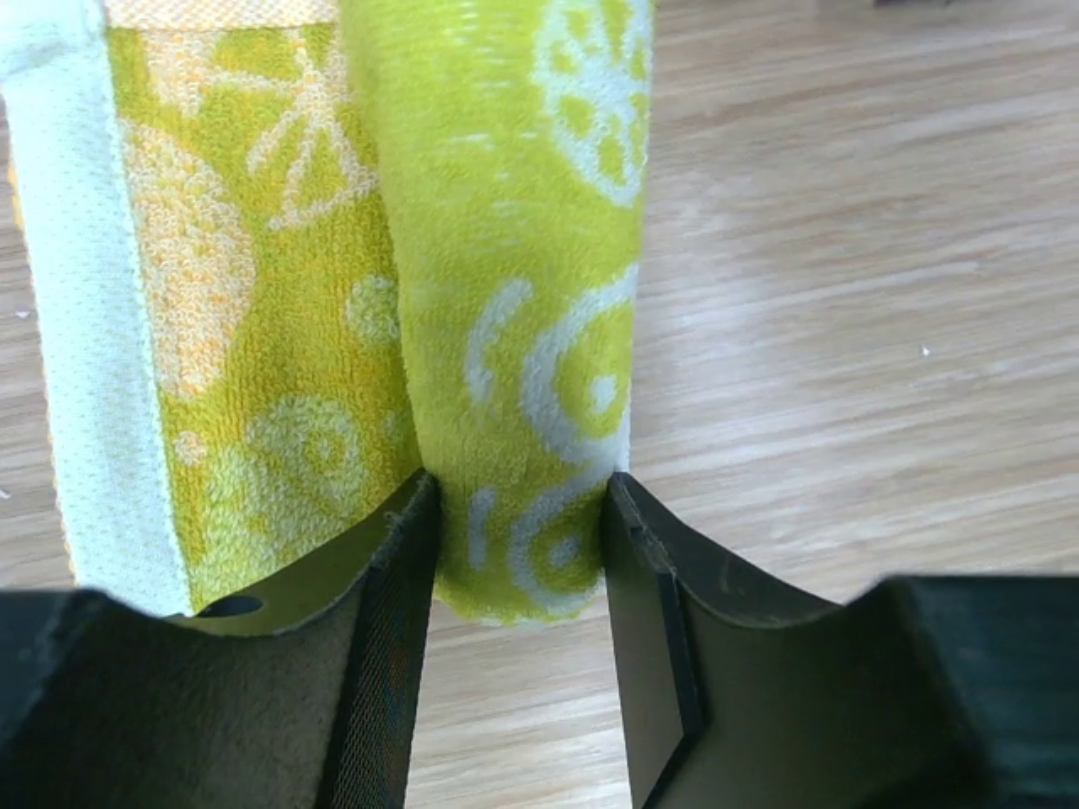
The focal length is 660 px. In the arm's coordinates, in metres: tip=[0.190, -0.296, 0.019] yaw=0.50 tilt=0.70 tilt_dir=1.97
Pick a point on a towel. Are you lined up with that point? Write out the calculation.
Towel: pixel (334, 253)
Where the gripper would land if lowered vertically: (526, 489)
Error right in the image ≈ -0.040 m
Error up in the image ≈ 0.052 m
Image right, in the arm's axes = (cos(yaw), sin(yaw)) = (cos(0.50), sin(0.50)) = (0.878, 0.479)
Image up, in the arm's axes = (-sin(yaw), cos(yaw)) = (-0.479, 0.878)
Move = error right · image right + error up · image up = -0.040 · (0.878, 0.479) + 0.052 · (-0.479, 0.878) = (-0.060, 0.026) m
Goal = tip + move = (0.190, -0.296) + (-0.060, 0.026) = (0.130, -0.270) m
Length of the move = √((-0.060)² + 0.026²) = 0.065 m
Lined up (within 0.02 m)? 0.065 ≥ 0.02, so no
